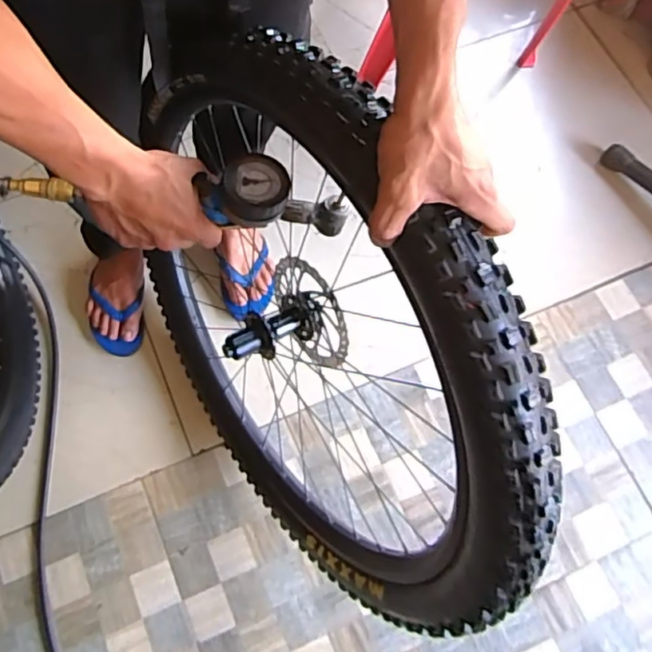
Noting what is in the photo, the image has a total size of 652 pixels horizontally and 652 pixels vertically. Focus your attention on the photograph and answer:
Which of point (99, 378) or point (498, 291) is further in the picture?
point (99, 378)

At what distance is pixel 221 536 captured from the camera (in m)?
1.059

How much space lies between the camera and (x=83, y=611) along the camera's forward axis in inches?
39.37

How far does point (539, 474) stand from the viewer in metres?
0.517

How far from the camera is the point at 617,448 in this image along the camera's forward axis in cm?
121.9

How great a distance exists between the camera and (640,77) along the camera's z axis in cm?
144.3

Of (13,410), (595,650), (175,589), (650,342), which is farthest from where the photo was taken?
(650,342)

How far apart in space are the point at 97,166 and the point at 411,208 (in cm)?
24.5

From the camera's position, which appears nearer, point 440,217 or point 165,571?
point 440,217

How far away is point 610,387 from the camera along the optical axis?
1245 millimetres

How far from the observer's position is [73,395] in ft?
3.462

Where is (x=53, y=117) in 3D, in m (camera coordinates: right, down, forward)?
(-0.198, -0.152, 0.397)

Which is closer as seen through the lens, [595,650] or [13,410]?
[13,410]

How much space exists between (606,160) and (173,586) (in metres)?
1.177

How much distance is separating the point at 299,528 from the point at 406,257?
0.578 meters

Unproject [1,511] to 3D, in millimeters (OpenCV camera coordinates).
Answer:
(-546, 309, 988)

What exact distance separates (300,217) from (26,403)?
630 millimetres

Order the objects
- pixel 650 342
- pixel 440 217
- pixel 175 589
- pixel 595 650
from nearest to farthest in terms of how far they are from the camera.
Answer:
pixel 440 217 < pixel 175 589 < pixel 595 650 < pixel 650 342

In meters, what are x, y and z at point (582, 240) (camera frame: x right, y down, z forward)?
(0.502, -0.187, 1.338)

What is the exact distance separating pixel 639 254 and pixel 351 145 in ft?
3.356

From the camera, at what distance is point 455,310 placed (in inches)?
18.49

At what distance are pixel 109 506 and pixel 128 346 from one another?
0.272 m

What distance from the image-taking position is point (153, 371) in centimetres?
109.6
